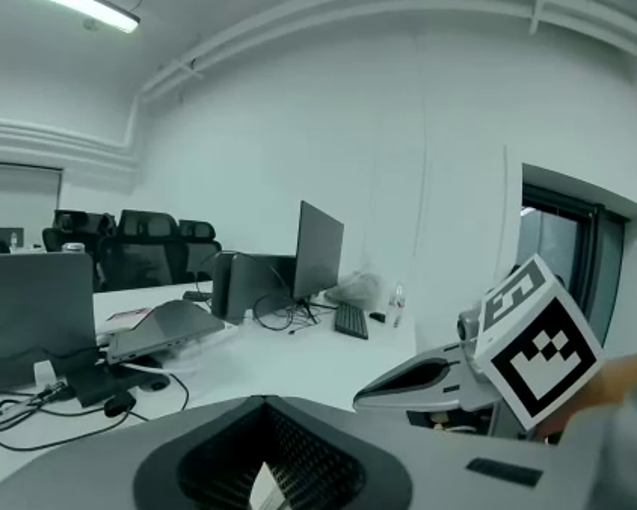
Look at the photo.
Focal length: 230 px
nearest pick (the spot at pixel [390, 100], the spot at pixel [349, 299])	the spot at pixel [349, 299]
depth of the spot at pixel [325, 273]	1.13 meters
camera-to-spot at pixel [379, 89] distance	1.51 meters
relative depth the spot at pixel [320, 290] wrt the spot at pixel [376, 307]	-0.22 meters
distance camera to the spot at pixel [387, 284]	1.49 meters
